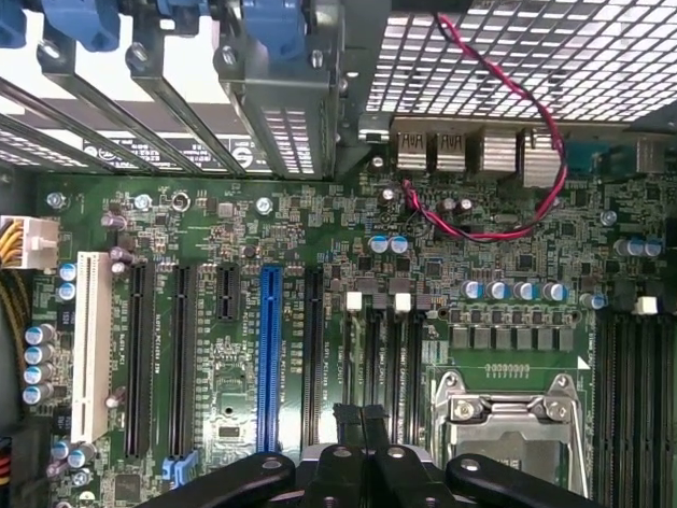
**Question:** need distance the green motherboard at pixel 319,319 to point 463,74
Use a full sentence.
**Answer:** The vector from the green motherboard at pixel 319,319 to point 463,74 has a length of 0.123 m.

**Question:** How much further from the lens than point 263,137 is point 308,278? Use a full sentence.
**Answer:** Measured from the camera, point 308,278 sits behind point 263,137 by 0.060 m.

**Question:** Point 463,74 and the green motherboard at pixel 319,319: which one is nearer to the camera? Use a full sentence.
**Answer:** Of point 463,74 and the green motherboard at pixel 319,319, the lower depth value goes to point 463,74.

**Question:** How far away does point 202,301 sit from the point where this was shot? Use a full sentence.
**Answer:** Measured from the camera, point 202,301 is 0.207 m away.

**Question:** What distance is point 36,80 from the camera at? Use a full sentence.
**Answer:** The photo places point 36,80 at a depth of 0.107 m.

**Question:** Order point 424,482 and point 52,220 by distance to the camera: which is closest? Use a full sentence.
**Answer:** Point 424,482 and point 52,220 differ in depth, and the closer of them is point 424,482.

